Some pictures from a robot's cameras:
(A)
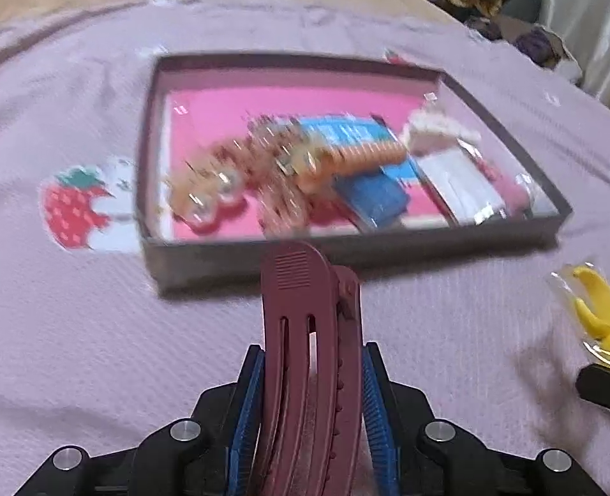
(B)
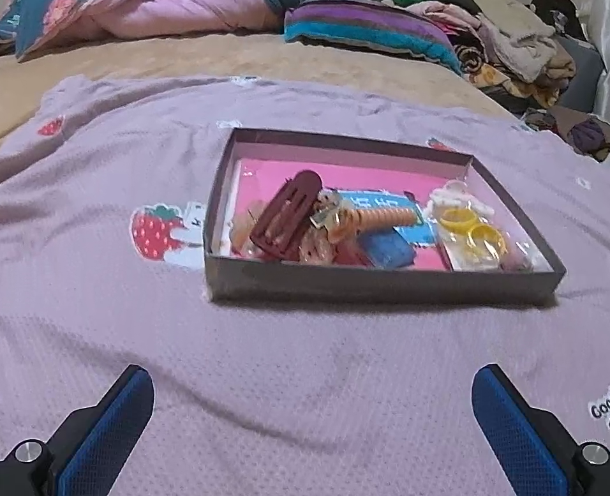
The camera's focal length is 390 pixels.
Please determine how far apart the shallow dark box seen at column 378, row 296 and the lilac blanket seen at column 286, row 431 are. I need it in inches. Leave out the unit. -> 4.8
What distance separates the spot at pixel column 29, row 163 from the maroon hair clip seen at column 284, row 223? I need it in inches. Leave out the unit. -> 12.5
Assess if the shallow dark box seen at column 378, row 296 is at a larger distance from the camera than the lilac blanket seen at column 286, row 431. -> yes
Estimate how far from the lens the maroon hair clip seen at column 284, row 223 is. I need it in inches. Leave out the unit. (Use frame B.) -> 11.5
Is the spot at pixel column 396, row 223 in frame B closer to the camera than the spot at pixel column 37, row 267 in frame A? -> no
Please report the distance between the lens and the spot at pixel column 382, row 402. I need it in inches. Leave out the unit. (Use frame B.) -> 8.8
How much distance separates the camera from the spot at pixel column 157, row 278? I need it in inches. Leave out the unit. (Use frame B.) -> 11.0
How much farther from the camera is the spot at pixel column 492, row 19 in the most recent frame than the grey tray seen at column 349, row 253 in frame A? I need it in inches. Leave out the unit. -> 52.1
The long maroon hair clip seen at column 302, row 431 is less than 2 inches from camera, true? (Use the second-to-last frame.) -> no
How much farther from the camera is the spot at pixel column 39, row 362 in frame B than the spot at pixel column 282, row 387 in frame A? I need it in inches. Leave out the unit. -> 3.7
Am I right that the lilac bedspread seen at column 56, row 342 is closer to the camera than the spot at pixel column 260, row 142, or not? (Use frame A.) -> yes
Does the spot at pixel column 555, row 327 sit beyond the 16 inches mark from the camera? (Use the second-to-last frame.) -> no
